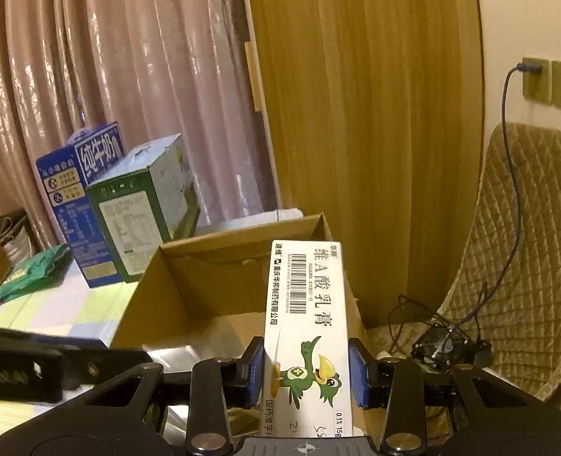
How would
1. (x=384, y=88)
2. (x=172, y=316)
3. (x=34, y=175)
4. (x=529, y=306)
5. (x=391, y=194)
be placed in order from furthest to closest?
1. (x=34, y=175)
2. (x=391, y=194)
3. (x=384, y=88)
4. (x=529, y=306)
5. (x=172, y=316)

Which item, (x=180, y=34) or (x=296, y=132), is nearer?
(x=296, y=132)

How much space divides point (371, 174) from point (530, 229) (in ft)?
1.18

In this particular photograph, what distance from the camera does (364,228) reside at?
2.539ft

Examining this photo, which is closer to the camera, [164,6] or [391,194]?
[391,194]

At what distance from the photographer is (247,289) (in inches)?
17.10

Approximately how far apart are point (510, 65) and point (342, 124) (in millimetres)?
398

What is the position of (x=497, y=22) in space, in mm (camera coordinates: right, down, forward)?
(448, -464, 506)

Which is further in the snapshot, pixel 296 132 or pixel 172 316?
pixel 296 132

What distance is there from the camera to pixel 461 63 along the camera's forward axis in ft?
1.98

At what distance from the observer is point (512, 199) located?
537 mm

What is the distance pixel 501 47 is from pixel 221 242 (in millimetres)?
691

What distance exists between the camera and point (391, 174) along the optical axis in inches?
28.24

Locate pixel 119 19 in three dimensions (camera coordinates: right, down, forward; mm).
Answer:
(-745, -971, 1178)

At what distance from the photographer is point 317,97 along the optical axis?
631mm

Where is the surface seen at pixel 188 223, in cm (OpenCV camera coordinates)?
(-18.7, -1.1, 66.4)

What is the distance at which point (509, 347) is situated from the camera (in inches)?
21.12

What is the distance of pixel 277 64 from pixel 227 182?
3.164ft

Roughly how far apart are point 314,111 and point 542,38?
0.49 m

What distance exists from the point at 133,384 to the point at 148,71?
1.53 m

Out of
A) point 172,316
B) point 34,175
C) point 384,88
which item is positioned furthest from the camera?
point 34,175

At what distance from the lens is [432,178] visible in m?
0.73

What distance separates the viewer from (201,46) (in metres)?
1.25
